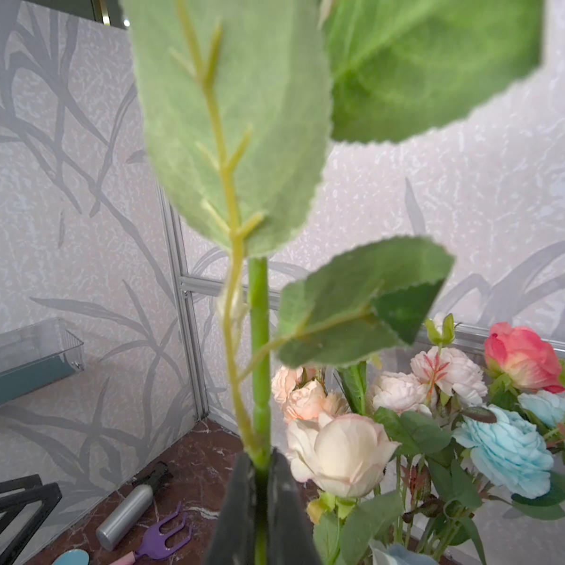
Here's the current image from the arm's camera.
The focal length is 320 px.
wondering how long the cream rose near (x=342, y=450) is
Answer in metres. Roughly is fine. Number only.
0.07
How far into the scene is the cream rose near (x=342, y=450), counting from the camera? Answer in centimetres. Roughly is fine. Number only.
21
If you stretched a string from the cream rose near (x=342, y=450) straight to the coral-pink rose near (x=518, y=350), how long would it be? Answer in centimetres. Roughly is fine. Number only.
25
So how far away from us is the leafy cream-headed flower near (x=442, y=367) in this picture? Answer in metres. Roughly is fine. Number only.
0.32
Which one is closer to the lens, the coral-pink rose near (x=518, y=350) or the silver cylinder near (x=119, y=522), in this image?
coral-pink rose
